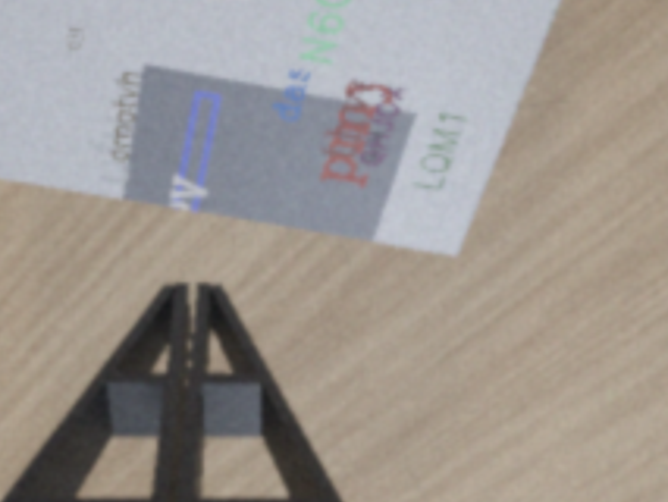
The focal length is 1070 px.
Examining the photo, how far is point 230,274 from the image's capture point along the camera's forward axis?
0.351 meters

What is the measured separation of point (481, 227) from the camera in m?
0.340

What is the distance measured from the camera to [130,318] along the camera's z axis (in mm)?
364

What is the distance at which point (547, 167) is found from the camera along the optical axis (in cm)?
32.5

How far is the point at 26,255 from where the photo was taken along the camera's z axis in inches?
13.55
